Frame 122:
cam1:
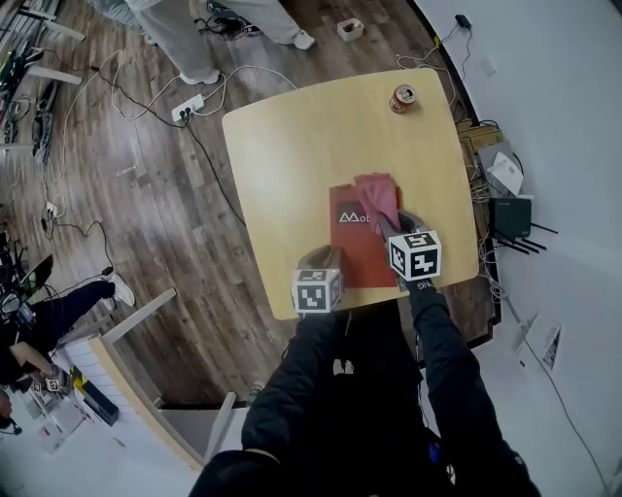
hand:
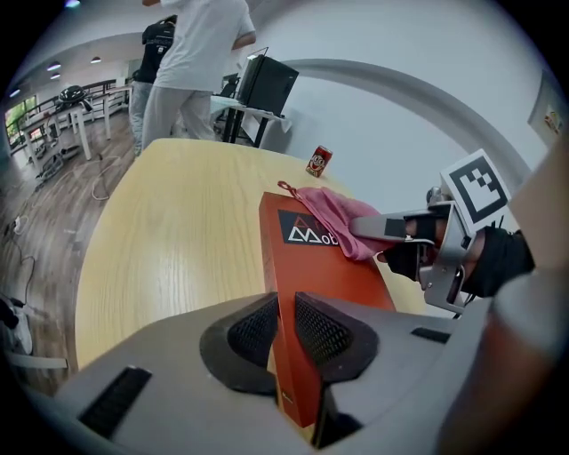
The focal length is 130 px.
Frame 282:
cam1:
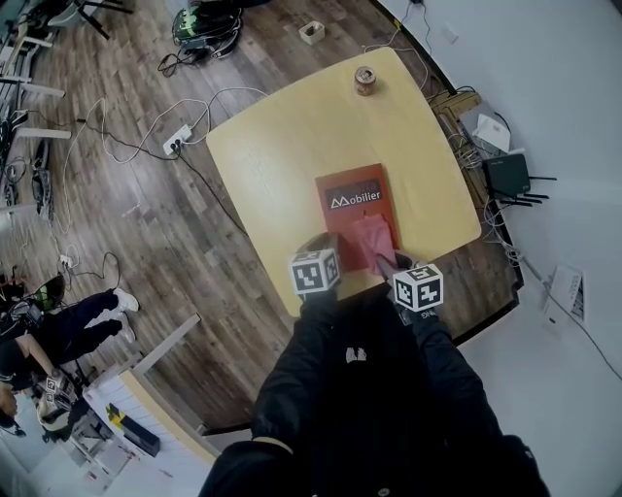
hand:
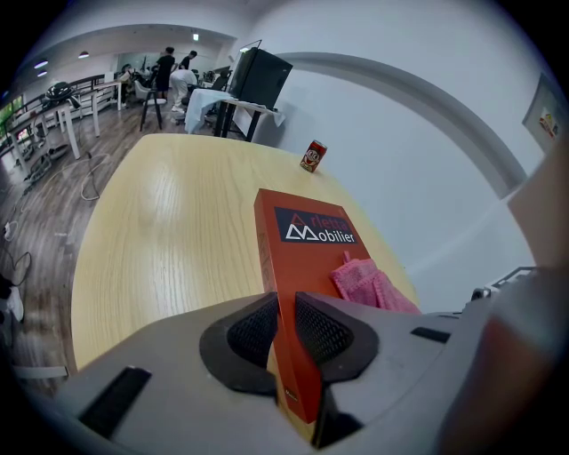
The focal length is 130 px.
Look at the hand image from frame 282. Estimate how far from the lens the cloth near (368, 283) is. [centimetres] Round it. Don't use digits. fourteen centimetres
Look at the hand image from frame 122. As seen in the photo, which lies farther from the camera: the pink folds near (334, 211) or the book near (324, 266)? the pink folds
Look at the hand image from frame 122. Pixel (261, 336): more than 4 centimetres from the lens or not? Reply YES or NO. YES
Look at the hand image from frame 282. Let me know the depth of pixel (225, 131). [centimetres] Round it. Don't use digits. one hundred forty-nine centimetres
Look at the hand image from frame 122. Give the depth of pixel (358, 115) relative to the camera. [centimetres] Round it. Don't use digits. eighty centimetres
